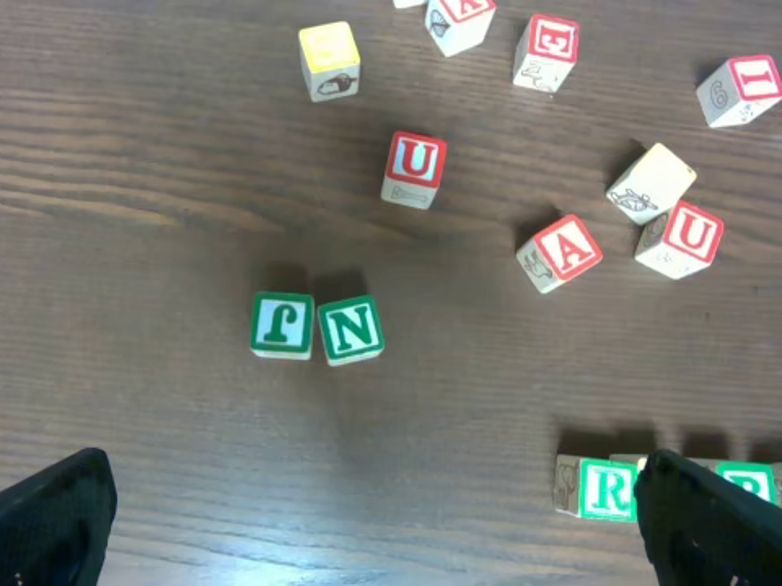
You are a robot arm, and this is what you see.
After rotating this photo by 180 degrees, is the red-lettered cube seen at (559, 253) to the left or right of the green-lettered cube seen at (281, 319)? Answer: Left
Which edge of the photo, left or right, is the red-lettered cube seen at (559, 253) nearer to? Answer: Right
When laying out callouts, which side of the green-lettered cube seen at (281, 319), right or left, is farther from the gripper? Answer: Left
